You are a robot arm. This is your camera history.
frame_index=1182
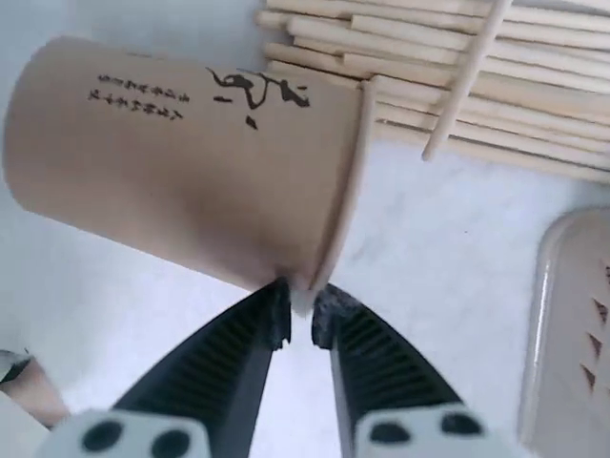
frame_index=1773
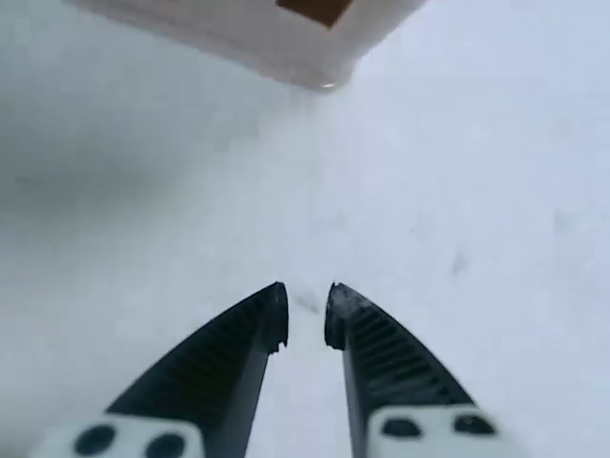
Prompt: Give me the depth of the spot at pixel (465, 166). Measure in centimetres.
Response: 24.8 cm

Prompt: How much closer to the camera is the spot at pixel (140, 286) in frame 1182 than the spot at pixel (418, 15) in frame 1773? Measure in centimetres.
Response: 6.9 cm

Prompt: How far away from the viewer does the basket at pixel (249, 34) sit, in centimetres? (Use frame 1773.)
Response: 18.1 cm

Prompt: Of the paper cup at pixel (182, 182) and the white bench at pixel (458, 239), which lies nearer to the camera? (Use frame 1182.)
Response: the paper cup

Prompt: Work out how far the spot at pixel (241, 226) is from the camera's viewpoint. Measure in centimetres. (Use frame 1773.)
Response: 21.3 cm

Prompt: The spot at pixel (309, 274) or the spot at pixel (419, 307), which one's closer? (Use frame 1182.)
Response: the spot at pixel (309, 274)

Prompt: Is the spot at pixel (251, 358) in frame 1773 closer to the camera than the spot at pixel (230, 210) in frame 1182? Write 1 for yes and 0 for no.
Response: 1

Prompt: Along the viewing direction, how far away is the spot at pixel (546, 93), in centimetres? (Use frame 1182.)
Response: 16.6 cm

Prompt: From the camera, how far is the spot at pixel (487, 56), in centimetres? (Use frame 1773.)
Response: 25.4 cm

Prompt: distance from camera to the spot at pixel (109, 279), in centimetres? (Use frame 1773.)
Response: 19.7 cm

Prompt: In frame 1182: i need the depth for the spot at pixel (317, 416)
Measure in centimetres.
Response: 20.8 cm

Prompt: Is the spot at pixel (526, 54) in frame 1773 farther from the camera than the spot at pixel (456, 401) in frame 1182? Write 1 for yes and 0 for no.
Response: 1

